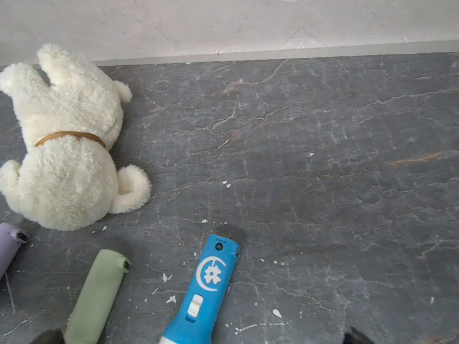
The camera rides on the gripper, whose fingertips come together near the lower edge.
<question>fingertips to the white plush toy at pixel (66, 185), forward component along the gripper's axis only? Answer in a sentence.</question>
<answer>The approach depth from the fingertips to the white plush toy is about 8.6 inches.</answer>
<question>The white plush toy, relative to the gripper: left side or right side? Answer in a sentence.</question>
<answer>The side of the gripper that the white plush toy is on is the left.</answer>
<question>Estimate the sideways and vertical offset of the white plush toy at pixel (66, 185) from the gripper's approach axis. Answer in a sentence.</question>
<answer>To line the gripper up with the white plush toy at pixel (66, 185) in its own frame, it should move 6.2 inches left and 2.3 inches down.</answer>
